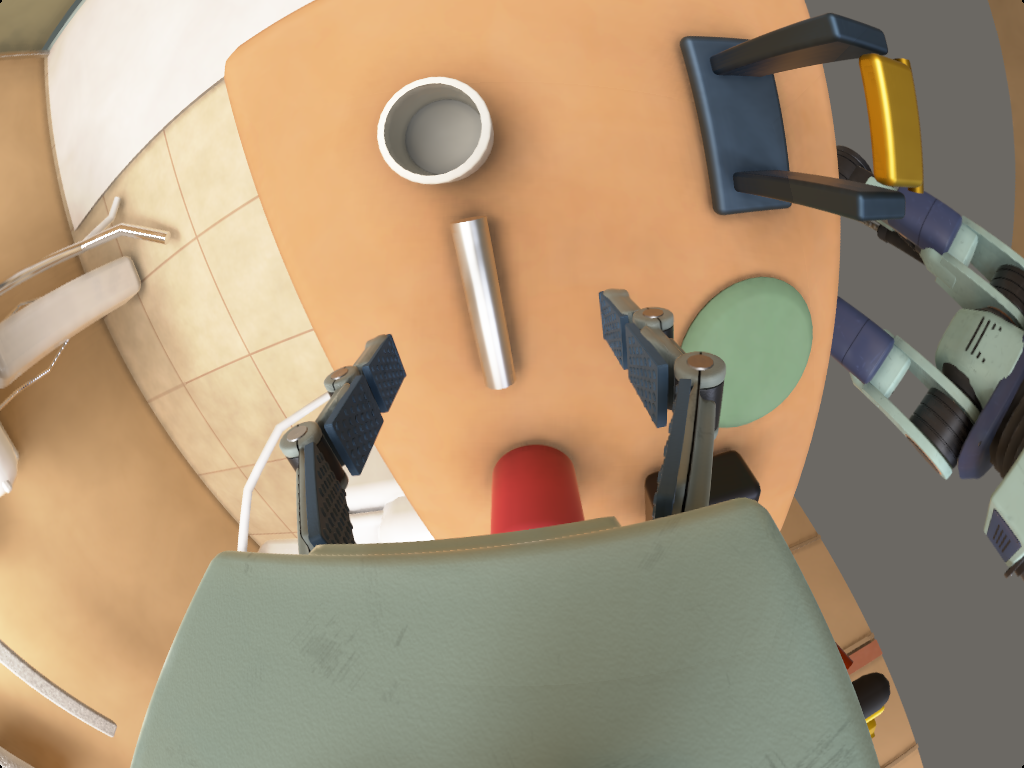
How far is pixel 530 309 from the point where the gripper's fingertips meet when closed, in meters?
0.066

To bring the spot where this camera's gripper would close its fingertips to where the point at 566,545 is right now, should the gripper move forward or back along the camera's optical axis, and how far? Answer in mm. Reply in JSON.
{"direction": "back", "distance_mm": 124}

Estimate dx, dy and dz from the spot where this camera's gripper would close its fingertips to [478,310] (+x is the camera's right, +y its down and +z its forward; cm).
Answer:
(-1.1, -2.4, 3.7)

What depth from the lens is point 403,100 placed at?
0.450 ft

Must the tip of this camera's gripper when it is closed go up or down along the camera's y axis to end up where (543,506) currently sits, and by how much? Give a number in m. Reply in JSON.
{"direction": "down", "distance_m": 0.091}

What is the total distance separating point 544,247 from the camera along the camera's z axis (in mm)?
207

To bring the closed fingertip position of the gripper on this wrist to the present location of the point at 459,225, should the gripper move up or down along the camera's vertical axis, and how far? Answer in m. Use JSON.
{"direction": "up", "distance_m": 0.064}

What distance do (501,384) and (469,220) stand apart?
9.7 cm

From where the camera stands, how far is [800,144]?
164 millimetres

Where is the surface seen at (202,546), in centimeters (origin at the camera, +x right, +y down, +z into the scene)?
(-149.8, 78.6, 131.9)

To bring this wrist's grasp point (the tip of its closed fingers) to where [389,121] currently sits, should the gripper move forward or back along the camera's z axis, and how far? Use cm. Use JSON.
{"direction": "back", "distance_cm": 2.9}

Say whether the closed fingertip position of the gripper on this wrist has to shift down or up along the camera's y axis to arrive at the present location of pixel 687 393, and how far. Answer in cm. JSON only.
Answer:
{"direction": "down", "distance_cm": 1.9}

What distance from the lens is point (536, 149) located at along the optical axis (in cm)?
17.8

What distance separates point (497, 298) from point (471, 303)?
0.014m

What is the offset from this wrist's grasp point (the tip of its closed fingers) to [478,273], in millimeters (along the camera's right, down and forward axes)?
(-11, -41, 26)

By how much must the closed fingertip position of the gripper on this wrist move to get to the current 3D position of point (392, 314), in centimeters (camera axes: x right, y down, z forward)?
(-6.7, -2.6, 5.7)

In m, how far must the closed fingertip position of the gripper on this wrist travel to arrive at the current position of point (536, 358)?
0.077

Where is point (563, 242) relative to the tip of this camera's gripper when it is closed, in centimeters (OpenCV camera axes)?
(3.6, -6.3, 3.6)

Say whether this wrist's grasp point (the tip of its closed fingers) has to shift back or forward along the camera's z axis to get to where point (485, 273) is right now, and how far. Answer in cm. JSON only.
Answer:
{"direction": "forward", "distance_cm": 2.7}

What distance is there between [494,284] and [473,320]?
24 millimetres
